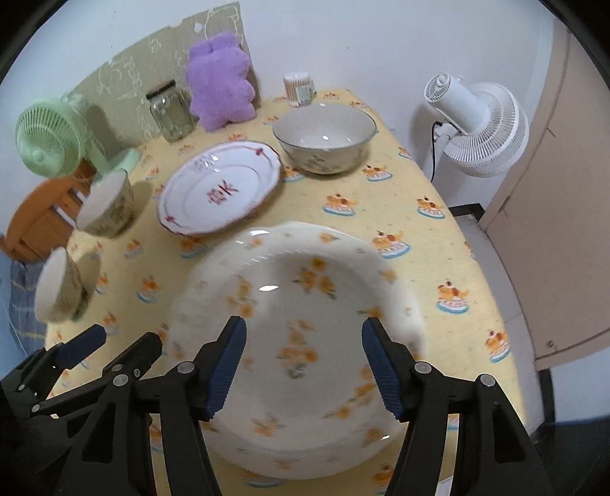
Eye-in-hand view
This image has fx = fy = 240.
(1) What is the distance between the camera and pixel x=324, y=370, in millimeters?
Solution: 177
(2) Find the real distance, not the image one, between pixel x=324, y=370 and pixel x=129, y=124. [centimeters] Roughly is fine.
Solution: 69
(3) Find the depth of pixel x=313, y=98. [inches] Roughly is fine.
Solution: 17
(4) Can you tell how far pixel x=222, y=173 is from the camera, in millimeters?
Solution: 320
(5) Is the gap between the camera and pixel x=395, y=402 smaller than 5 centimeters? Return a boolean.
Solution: false
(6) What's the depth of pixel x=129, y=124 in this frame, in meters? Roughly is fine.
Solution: 0.41
